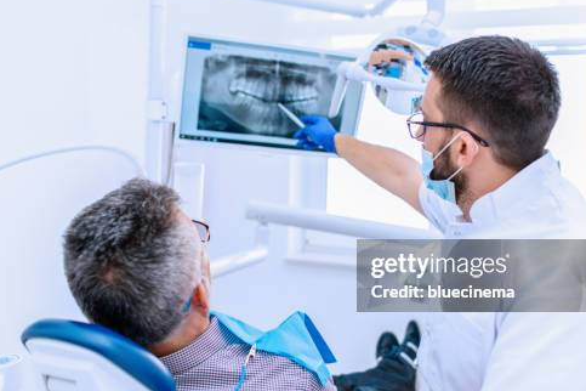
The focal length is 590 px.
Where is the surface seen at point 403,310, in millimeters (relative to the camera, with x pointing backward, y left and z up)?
(-2272, -426, -443)

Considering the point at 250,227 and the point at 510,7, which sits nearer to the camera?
the point at 510,7

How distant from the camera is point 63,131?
6.01ft

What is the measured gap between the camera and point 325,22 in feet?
7.52

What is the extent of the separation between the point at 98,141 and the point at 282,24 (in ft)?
2.87

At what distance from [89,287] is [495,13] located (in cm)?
176

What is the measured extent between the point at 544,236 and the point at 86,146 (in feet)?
3.39

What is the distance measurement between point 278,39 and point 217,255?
37.2 inches

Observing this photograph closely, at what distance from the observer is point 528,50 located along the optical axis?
1063 mm

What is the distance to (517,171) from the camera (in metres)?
1.09

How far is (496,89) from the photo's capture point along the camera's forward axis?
3.36ft

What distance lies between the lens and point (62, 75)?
1803mm

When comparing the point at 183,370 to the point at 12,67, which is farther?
the point at 12,67

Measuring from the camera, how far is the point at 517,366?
882mm

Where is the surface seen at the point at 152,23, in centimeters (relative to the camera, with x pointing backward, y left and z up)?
(-163, 39, 48)

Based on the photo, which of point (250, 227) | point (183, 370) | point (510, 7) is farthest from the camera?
point (250, 227)

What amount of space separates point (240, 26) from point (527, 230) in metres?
1.66

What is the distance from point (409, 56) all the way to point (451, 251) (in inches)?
20.0

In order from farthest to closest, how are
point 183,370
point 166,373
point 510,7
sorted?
point 510,7, point 183,370, point 166,373

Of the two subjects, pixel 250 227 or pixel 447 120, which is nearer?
pixel 447 120

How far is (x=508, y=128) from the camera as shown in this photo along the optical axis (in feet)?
3.38

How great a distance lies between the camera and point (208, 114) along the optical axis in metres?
1.75

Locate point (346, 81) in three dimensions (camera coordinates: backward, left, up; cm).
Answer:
(-168, -15, 32)
